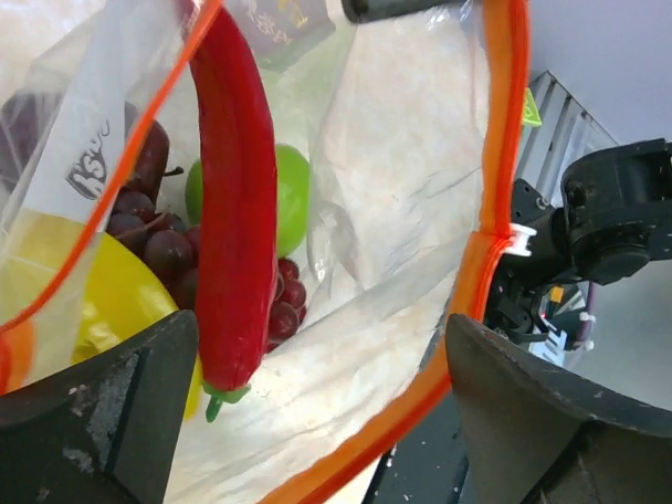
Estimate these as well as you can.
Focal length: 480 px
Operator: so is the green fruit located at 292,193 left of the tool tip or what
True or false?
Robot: True.
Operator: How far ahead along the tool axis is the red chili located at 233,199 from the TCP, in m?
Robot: 0.039m.
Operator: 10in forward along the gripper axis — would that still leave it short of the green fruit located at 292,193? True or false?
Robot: False.
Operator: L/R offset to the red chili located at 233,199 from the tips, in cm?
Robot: Left by 2.8cm.
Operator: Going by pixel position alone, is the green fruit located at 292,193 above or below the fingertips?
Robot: Above.
